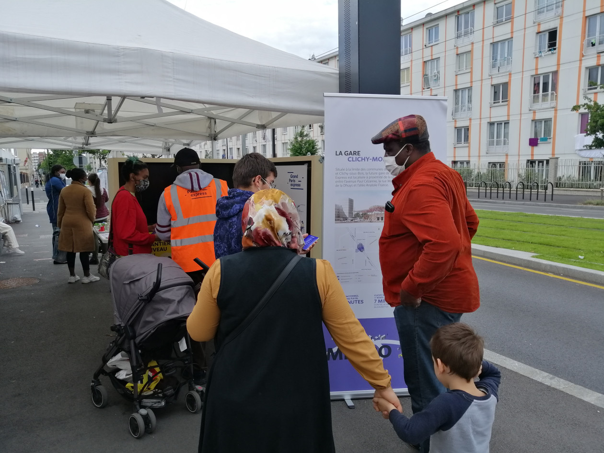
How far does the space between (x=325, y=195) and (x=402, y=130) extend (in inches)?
44.7

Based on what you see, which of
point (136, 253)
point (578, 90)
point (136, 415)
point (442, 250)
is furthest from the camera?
point (578, 90)

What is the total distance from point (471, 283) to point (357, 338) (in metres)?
0.97

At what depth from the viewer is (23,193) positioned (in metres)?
43.1

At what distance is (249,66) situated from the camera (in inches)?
140

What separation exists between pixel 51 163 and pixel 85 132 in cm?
4877

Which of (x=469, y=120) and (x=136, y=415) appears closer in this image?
(x=136, y=415)

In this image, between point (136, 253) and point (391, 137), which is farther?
point (136, 253)

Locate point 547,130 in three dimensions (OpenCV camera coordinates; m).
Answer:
(18.47, -7.22, 33.72)

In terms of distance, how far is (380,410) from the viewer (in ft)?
6.33

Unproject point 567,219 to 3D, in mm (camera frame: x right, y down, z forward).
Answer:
(8945, -242, 15094)

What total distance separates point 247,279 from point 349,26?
301 cm

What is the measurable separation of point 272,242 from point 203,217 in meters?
2.51

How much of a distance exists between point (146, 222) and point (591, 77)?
35363 mm

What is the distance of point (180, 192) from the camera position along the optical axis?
398 cm

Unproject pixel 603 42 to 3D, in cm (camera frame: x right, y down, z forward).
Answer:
(2016, -1226, 2991)

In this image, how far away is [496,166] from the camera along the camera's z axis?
37.0 meters

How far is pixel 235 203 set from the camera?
2566mm

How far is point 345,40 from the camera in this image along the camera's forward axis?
4.03 metres

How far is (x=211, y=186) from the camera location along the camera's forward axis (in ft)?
13.5

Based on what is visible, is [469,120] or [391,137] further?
[469,120]

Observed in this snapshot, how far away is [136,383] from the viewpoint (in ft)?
11.1

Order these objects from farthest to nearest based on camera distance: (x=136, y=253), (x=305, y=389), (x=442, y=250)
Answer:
1. (x=136, y=253)
2. (x=442, y=250)
3. (x=305, y=389)
